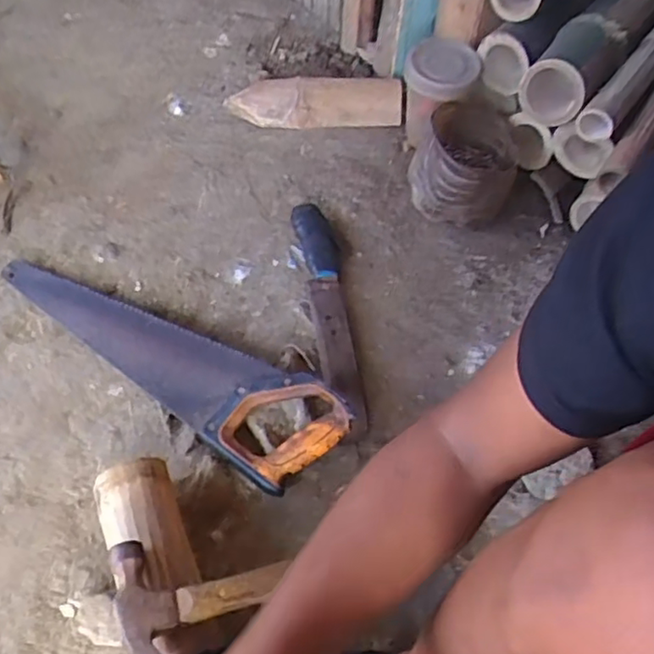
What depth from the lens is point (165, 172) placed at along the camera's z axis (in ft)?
3.33

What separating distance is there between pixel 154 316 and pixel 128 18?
74.2 centimetres

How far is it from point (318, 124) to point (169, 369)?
1.645 ft

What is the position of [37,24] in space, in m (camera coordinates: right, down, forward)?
(-0.547, -0.573, 1.218)

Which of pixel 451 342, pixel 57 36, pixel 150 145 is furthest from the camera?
pixel 57 36

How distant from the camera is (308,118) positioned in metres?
1.05

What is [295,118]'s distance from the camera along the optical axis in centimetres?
105.3

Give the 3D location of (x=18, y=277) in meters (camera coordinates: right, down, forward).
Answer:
(-0.420, -0.067, 0.875)

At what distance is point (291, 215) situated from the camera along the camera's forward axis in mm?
941

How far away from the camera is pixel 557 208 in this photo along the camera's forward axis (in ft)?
3.25

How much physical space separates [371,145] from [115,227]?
42.4cm

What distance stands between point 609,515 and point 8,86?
1.22 metres

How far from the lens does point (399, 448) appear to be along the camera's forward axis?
0.42 m

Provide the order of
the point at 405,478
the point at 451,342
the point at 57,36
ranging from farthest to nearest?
the point at 57,36 > the point at 451,342 > the point at 405,478

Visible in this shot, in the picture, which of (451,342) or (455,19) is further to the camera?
(455,19)

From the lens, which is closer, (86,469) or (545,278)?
(86,469)

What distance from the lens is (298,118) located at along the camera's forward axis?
1.05 m

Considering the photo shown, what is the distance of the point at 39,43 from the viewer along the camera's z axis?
46.34 inches

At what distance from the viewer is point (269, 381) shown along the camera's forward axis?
2.478 ft

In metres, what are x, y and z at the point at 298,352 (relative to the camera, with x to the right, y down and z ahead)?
(-0.036, 0.033, 0.818)

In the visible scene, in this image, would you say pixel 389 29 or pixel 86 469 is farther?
pixel 389 29

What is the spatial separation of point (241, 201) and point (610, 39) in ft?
1.80

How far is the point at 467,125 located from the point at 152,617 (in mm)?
783
